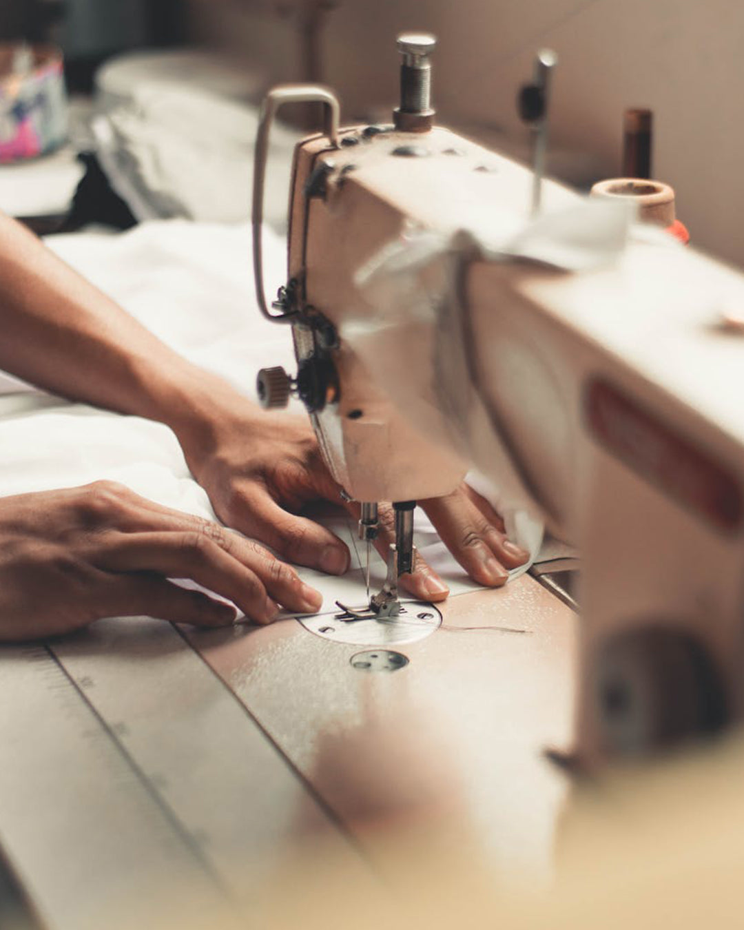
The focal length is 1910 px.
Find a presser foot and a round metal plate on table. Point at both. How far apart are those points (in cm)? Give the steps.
Presser foot: at (382, 597), depth: about 78.5 cm
Round metal plate on table: at (376, 627), depth: about 77.6 cm
Gap in the image plane: about 1.2 cm
Depth gap = 78.5 - 77.6 = 0.9 cm
Straight-line distance = sqrt(gap in the image plane^2 + depth gap^2) = sqrt(1.2^2 + 0.9^2) = 1.5 cm
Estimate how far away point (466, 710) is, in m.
0.72
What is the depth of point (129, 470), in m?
0.85
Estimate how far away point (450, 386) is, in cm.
64.7
